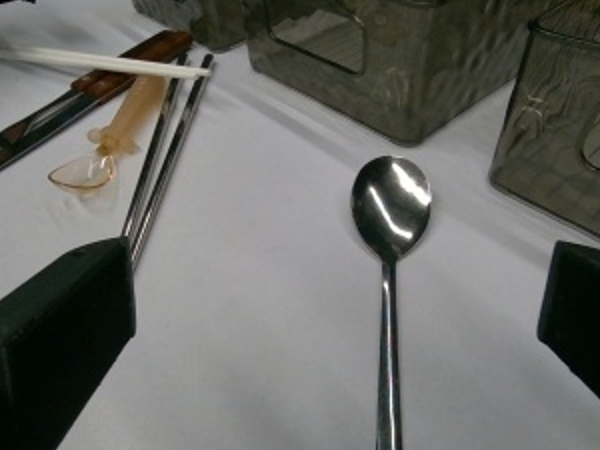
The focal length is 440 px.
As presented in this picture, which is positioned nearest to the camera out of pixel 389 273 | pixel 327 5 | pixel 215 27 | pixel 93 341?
pixel 93 341

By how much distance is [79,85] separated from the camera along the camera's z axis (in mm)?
300

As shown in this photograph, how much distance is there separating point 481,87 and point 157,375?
0.229 metres

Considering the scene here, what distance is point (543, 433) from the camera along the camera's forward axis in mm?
137

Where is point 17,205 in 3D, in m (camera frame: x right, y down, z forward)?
(-0.153, -0.011, 0.230)

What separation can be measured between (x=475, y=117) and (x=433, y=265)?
0.117 m

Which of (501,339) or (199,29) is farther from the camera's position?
(199,29)

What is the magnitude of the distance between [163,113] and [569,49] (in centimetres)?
22.0

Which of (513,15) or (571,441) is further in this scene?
(513,15)

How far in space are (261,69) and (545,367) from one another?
0.249 m

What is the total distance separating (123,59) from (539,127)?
27.7 centimetres

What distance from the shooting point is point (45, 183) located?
0.241m

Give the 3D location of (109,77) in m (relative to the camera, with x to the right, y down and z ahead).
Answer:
(-0.137, -0.106, 0.305)

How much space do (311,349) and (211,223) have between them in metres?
0.083

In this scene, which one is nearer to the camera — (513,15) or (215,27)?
(513,15)

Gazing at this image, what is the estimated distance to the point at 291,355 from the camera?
6.31 inches

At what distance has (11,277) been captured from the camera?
0.640 ft

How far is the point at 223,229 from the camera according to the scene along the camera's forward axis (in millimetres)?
207

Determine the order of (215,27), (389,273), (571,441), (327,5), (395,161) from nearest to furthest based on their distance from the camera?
(571,441) < (389,273) < (395,161) < (327,5) < (215,27)

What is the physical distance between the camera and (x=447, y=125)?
251 mm

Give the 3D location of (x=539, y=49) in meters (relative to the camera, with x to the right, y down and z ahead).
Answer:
(0.091, -0.067, 0.165)

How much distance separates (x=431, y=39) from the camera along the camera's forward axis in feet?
0.646

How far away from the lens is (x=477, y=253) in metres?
0.187
